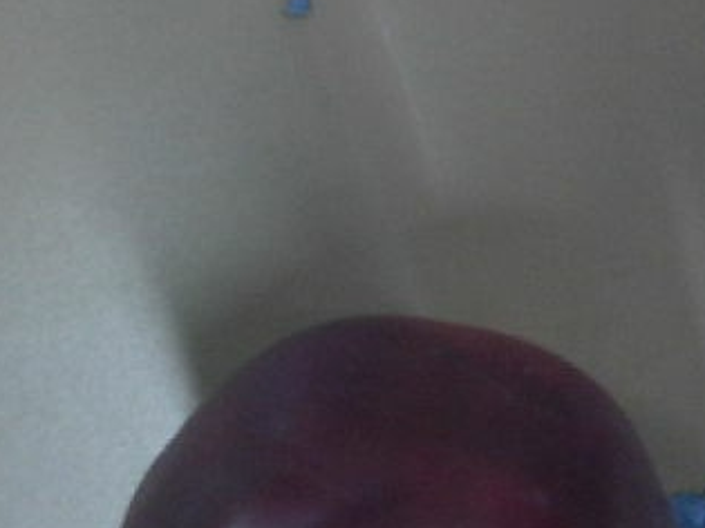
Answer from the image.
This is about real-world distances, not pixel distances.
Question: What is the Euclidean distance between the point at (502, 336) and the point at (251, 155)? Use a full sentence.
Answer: Between the point at (502, 336) and the point at (251, 155), the distance is 0.049 meters.

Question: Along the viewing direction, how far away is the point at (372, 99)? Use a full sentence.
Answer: The depth of the point at (372, 99) is 0.163 meters.

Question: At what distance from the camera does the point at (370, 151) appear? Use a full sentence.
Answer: The distance from the camera to the point at (370, 151) is 0.165 meters.

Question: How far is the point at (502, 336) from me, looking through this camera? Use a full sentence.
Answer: Relative to the camera, the point at (502, 336) sits at a depth of 0.167 meters.

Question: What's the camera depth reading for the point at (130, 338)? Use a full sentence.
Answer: As far as I can tell, the point at (130, 338) is 0.174 meters from the camera.

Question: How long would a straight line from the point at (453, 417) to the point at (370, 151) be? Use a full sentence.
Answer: The Euclidean distance from the point at (453, 417) to the point at (370, 151) measures 0.048 meters.

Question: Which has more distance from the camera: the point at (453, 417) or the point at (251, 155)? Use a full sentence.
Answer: Depth comparison of the point at (251, 155) and the point at (453, 417): the farther is the point at (251, 155).

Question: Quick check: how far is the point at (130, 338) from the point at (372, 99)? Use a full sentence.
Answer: The actual distance between the point at (130, 338) and the point at (372, 99) is close to 0.057 meters.

